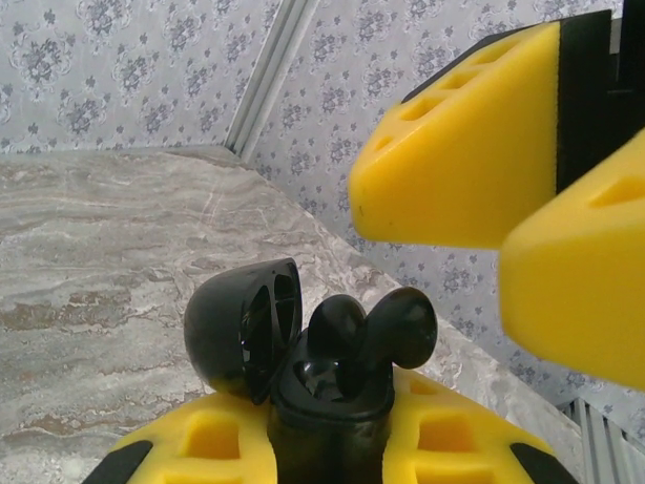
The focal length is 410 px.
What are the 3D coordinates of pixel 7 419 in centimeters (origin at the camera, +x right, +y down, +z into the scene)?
(-19.6, 11.0, 25.0)

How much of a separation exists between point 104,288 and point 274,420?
1.155 ft

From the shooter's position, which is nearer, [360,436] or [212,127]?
[360,436]

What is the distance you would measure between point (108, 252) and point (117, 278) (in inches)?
1.46

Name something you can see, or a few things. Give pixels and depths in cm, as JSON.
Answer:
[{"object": "charging case", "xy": [326, 412], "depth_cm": 6.6}]

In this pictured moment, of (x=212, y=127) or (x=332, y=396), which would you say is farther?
(x=212, y=127)

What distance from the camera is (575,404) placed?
63.0cm

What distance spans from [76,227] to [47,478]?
247 millimetres

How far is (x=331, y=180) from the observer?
2.497 feet

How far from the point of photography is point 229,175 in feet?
2.196

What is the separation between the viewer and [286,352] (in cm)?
8.2

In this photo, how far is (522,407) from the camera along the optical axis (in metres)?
0.538

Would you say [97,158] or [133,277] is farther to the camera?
[97,158]

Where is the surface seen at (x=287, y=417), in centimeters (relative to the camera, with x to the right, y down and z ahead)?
(-0.6, 2.9, 6.7)

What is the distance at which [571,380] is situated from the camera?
0.638m

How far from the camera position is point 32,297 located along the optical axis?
12.71 inches

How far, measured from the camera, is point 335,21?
2.250 ft

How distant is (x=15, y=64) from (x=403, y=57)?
1.695 ft
